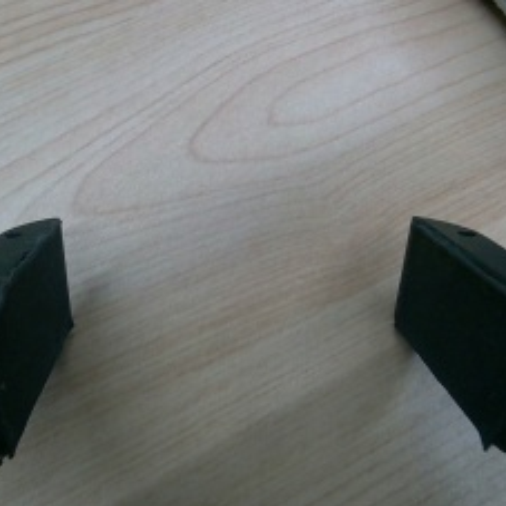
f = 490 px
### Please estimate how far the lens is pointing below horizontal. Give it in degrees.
70°

